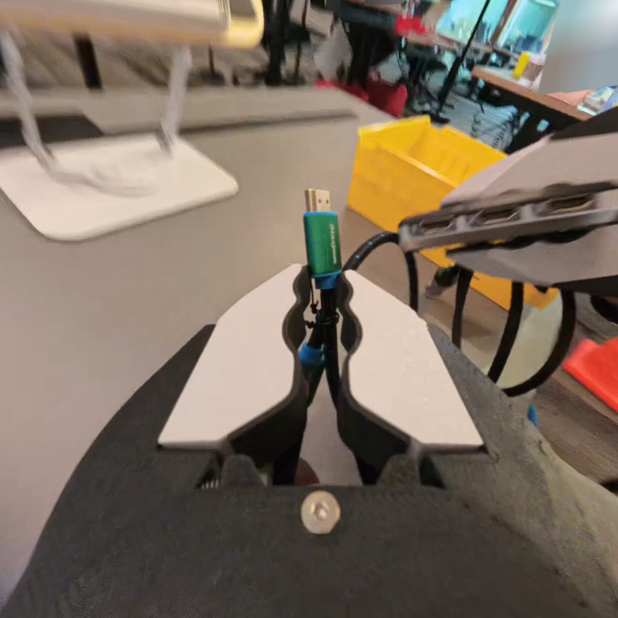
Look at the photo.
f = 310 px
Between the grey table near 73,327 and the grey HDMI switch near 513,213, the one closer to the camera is the grey HDMI switch.
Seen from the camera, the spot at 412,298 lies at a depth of 23.5 centimetres.
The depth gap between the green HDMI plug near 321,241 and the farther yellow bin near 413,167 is 22.3 centimetres.
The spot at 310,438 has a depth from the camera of 22.8 centimetres.
